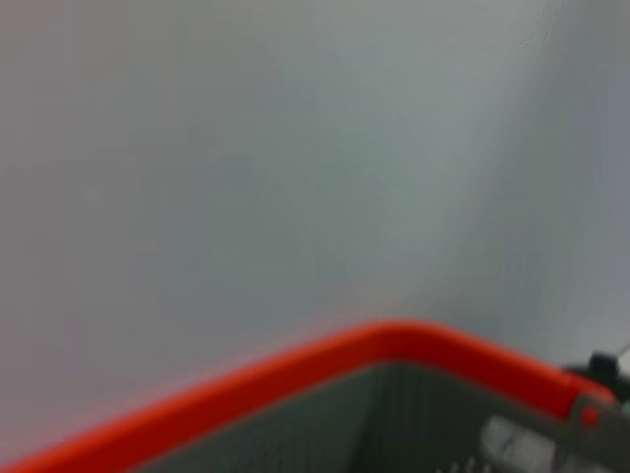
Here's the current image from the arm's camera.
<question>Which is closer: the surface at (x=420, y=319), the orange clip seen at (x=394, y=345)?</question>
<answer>the orange clip seen at (x=394, y=345)</answer>
